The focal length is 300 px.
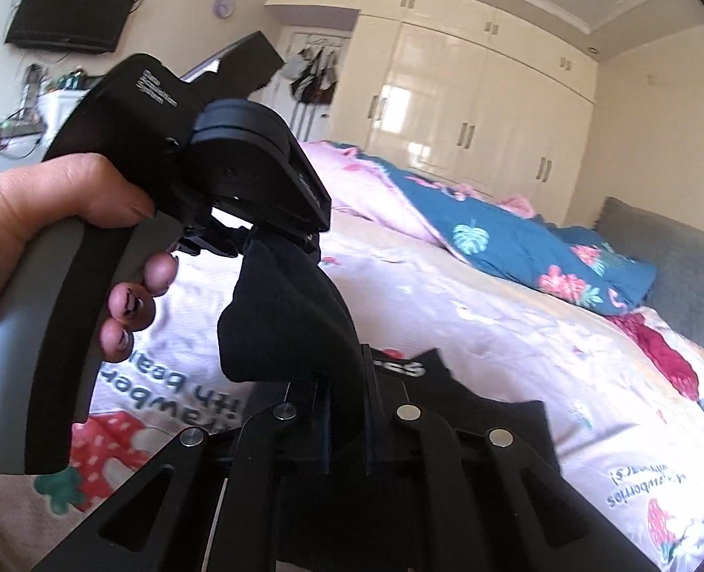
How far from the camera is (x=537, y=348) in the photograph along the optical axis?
44.1 cm

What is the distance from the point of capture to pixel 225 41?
1.857 m

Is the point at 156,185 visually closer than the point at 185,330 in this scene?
Yes

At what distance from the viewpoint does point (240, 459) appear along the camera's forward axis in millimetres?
57

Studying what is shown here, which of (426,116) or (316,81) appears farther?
(316,81)

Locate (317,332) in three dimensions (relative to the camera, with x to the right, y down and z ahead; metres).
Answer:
(-0.011, 0.015, 0.097)

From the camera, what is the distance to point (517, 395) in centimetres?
32.6

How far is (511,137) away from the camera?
84.78 inches

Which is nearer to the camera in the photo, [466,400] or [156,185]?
[156,185]

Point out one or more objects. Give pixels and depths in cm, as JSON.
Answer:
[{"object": "black sock", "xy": [290, 314], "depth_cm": 10.0}]

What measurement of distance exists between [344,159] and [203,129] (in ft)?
3.896

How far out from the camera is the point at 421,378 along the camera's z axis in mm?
304

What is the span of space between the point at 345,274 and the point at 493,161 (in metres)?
2.419

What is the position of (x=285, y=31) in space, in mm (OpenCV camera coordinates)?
(-755, -2928, 2488)

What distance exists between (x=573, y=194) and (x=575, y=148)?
1.493 ft

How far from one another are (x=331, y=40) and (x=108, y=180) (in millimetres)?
3616

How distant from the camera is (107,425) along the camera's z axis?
0.152m

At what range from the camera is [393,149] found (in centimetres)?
240.9
